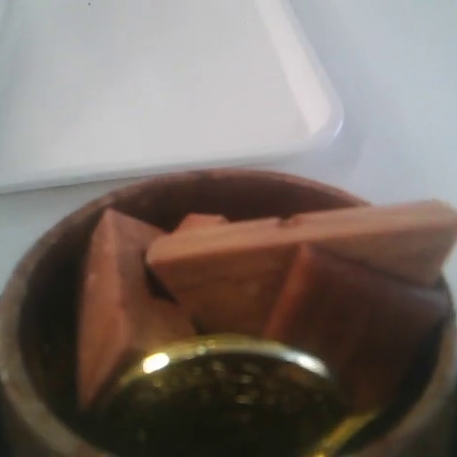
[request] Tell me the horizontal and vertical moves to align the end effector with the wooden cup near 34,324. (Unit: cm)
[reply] Slide 2.9 centimeters to the left and 3.0 centimeters up.
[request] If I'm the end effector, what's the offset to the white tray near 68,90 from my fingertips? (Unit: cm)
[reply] Approximately 6.6 centimeters to the left, 4.6 centimeters up and 13.8 centimeters forward.
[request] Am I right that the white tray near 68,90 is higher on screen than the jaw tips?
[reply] Yes.
